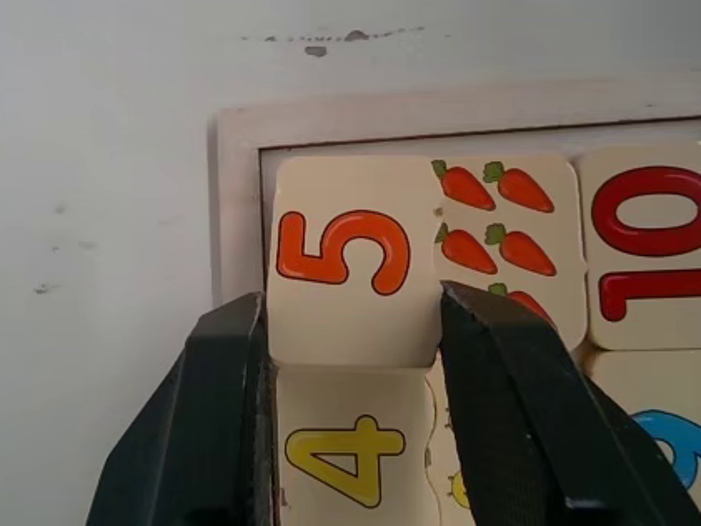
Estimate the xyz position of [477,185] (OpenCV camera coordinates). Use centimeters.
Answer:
(2.3, -1.4, 12.0)

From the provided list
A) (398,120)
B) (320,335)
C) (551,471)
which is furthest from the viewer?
(398,120)

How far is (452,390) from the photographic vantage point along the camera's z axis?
10.0cm

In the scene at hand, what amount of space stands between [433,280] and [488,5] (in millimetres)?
57

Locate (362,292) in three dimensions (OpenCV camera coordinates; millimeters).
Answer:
(2, 4, 101)

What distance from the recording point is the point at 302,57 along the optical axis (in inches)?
4.92

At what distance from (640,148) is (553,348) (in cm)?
5.8

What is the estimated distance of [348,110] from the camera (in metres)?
0.123

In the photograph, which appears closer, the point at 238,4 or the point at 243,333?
the point at 243,333

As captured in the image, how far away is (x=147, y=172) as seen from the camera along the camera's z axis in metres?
0.126

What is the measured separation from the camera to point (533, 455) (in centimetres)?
6.6

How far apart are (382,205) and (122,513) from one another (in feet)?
0.199

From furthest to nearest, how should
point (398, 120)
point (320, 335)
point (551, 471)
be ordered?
point (398, 120) > point (320, 335) > point (551, 471)

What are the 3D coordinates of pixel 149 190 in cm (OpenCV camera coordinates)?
(-4.0, -1.4, 12.6)

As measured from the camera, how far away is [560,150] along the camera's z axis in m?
0.122

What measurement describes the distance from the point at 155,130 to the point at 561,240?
0.259 ft

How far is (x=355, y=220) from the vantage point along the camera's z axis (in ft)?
0.340

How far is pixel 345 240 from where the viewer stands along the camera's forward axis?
103 millimetres

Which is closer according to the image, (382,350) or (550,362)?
(550,362)

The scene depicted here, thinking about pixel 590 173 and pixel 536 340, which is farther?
pixel 590 173

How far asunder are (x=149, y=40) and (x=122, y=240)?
4.0cm

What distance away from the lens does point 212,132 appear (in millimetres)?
125
